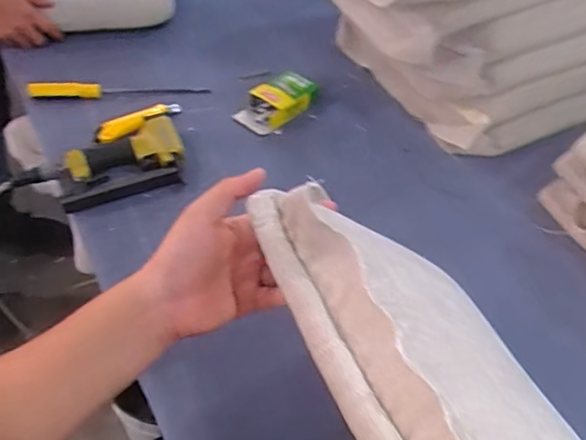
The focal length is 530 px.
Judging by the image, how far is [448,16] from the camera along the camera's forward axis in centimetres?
78.4

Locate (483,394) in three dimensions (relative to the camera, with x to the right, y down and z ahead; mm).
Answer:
(134, 123, 376)

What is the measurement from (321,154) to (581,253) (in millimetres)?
426

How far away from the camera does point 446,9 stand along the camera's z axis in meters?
0.78

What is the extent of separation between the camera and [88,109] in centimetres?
93.3

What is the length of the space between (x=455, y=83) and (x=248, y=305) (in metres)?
0.61

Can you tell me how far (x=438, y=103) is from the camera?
37.45 inches

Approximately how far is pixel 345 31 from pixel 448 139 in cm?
36.5

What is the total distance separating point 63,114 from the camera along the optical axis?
95.8 centimetres

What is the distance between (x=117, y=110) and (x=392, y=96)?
0.52m

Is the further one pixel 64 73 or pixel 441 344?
pixel 64 73

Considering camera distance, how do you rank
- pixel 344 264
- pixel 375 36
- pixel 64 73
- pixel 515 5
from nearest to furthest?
pixel 344 264 < pixel 515 5 < pixel 375 36 < pixel 64 73

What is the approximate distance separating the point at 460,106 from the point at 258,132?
35.5cm

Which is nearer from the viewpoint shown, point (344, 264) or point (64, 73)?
point (344, 264)

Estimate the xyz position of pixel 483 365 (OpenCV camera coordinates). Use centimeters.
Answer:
(15.1, 11.6, 42.7)

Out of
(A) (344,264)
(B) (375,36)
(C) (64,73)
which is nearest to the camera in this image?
(A) (344,264)

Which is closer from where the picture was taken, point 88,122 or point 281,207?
point 281,207

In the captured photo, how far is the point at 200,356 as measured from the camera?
2.133ft

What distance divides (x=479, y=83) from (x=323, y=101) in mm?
284

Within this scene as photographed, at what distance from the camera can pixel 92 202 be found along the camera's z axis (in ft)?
2.63

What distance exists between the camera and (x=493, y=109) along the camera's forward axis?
3.000 feet

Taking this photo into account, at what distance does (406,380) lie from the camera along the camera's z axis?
12.00 inches

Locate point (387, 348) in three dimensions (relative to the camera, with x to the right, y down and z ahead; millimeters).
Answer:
(56, 76, 316)
